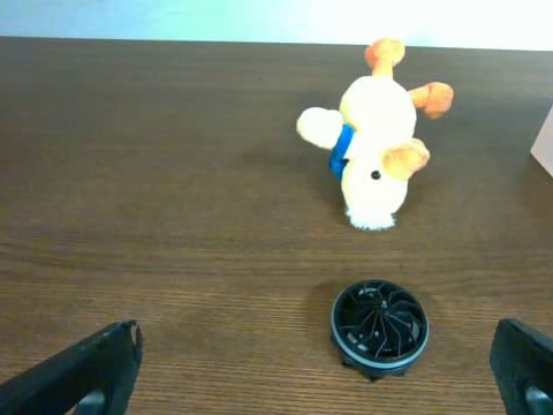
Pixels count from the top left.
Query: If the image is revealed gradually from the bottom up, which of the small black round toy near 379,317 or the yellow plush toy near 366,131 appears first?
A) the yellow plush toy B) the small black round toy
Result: B)
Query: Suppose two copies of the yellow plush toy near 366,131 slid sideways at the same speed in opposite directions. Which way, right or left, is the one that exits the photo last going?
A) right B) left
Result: B)
